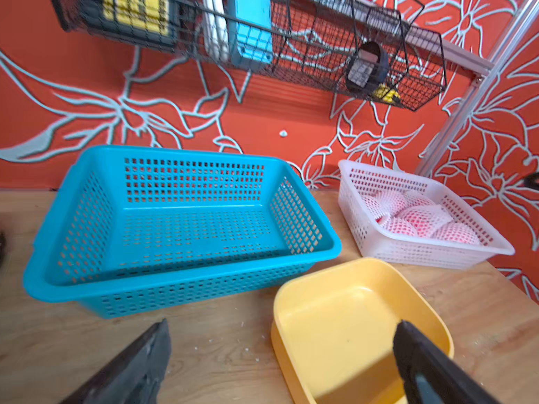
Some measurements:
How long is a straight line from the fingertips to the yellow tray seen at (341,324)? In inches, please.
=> about 12.2 inches
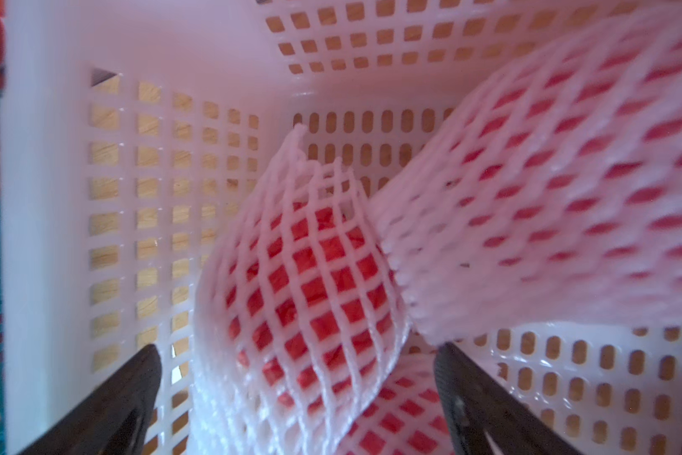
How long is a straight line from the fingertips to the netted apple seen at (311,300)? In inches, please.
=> about 1.0 inches
